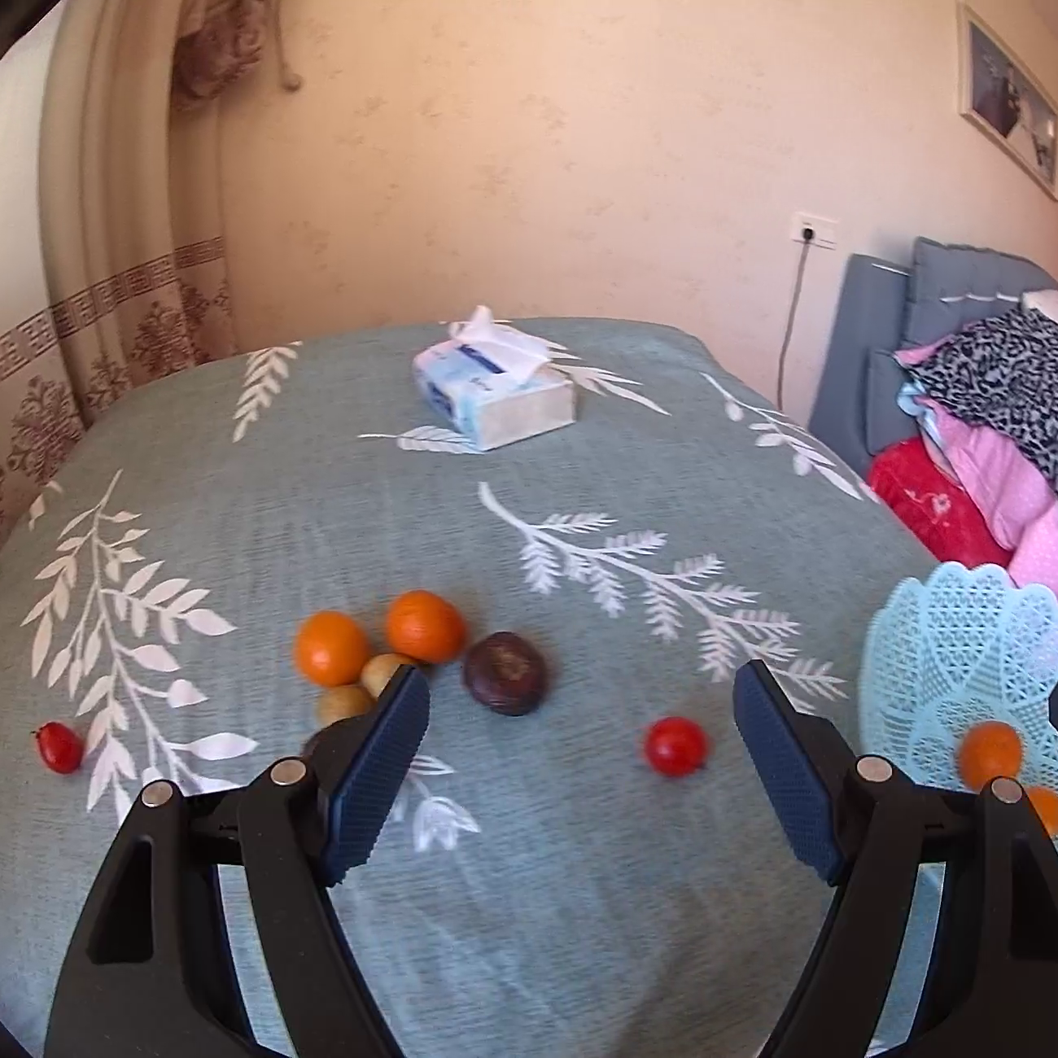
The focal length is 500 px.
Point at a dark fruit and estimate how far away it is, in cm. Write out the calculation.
Position in the image: (506, 677)
Edge pixels: (469, 650), (544, 696)
Size in pixels = √((544 - 469)² + (696 - 650)²) = 88 px
Actual size ≈ 4.0 cm
Distance from the camera = focal length × actual size / size in pixels = 500 × 4.0 / 88 = 22.7 cm
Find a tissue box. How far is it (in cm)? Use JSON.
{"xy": [470, 391], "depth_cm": 36.2}
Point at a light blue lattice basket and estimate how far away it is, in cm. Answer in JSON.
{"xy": [963, 648], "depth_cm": 23.7}
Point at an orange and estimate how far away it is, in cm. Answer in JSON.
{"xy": [330, 648], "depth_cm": 20.4}
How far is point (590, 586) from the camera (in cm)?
28.7
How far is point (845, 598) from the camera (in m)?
0.291
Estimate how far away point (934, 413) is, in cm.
113.4
